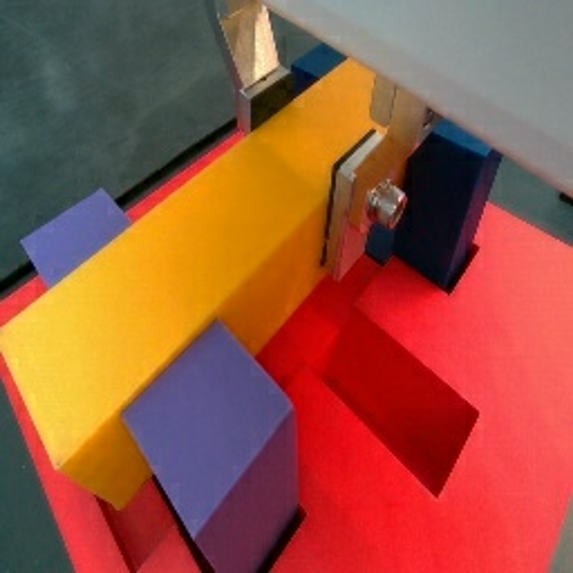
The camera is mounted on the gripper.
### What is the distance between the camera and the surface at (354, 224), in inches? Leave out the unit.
4.4

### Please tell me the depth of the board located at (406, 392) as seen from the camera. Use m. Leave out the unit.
0.163

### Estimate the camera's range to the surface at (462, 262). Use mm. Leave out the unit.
180

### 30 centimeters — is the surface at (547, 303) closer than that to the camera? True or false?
true

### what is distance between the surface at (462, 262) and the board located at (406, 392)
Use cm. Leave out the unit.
6.1

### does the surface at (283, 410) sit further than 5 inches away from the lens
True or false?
false

